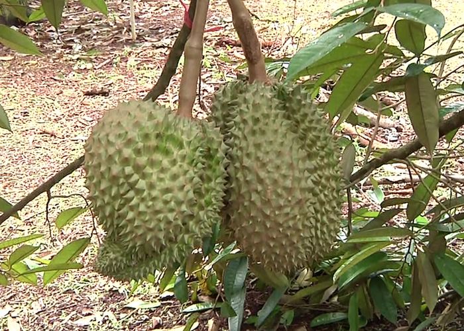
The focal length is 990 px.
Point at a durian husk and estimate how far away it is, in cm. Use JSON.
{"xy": [278, 175], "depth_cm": 144.3}
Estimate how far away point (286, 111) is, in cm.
150.7
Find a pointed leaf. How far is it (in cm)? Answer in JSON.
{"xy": [321, 47], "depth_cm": 124.6}
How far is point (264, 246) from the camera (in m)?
1.464
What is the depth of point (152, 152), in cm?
137.4
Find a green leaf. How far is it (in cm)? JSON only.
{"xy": [423, 109], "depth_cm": 157.4}
